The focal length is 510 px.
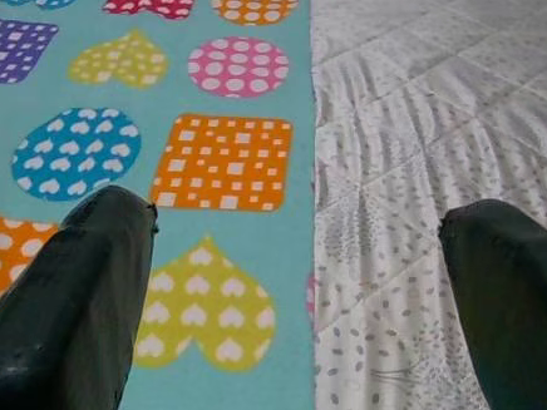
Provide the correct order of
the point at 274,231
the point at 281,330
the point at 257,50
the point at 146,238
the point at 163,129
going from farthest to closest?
the point at 257,50, the point at 163,129, the point at 274,231, the point at 281,330, the point at 146,238

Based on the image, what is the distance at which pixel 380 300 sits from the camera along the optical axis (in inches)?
17.19

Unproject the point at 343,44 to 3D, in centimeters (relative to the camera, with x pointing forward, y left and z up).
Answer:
(68.9, -9.2, 21.4)

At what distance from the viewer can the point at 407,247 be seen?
47.3cm

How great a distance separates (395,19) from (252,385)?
22.27 inches

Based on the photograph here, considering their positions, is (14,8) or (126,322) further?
(14,8)

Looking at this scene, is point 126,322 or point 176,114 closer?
point 126,322

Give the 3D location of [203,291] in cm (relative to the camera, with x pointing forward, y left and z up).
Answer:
(43.1, 5.9, -7.3)

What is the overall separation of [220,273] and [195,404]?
0.111 m

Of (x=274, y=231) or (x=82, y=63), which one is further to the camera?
(x=82, y=63)

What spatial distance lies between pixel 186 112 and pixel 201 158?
0.079 meters

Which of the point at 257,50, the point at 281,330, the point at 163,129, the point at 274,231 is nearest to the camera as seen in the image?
the point at 281,330

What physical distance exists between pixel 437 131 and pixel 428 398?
0.305 meters

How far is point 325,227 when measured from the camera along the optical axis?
485 millimetres

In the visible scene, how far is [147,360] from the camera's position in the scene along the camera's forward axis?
390 millimetres

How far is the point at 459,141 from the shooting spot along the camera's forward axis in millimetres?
570

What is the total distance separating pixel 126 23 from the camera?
69.3cm

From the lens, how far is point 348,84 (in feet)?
2.068

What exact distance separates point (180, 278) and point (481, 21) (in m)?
0.584

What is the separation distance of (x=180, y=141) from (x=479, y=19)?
1.590 feet

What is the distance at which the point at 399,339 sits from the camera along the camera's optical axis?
16.33 inches

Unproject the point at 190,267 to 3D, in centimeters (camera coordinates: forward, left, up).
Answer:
(44.6, 7.3, -5.5)

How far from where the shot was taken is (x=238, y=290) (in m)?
0.434
